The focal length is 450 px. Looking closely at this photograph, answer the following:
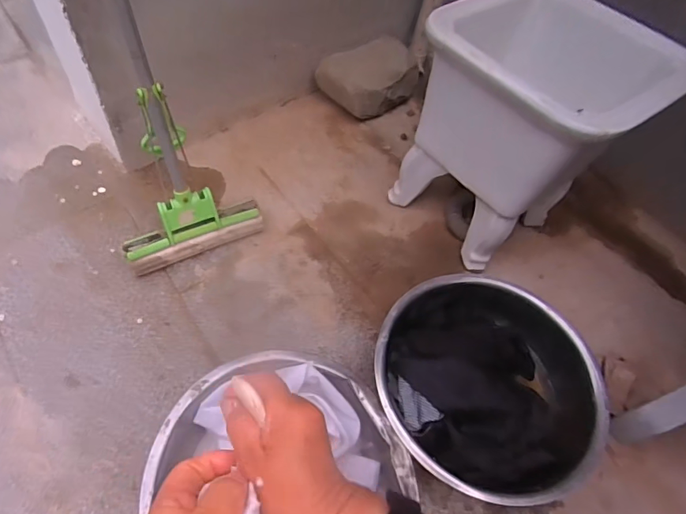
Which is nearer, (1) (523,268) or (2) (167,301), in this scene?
(2) (167,301)

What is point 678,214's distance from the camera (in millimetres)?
993

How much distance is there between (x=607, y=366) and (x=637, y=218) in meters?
0.41

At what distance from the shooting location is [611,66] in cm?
79.4

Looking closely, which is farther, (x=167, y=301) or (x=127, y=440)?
(x=167, y=301)

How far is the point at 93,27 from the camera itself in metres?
0.72

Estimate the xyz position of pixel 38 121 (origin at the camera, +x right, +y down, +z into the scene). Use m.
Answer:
(-0.738, -0.330, 1.030)

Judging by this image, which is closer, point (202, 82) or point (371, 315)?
point (371, 315)

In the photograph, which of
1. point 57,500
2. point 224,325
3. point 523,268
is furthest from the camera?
point 523,268

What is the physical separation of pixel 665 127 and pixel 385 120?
576 mm

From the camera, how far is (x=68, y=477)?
650mm

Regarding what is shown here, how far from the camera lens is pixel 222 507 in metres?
0.25

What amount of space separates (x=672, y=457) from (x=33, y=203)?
4.153 feet

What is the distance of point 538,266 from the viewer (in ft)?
3.13

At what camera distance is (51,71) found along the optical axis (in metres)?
1.12

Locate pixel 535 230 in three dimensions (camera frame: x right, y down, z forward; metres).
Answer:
(0.412, -0.057, 1.025)

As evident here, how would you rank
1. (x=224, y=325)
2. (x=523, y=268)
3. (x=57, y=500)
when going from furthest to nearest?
1. (x=523, y=268)
2. (x=224, y=325)
3. (x=57, y=500)

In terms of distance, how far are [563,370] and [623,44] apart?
1.747 ft

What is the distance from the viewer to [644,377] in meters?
0.82

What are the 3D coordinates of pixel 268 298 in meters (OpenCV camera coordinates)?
(-0.141, 0.077, 0.835)

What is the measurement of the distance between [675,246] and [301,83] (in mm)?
902

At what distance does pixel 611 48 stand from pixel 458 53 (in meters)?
0.30

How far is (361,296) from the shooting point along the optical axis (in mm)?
875
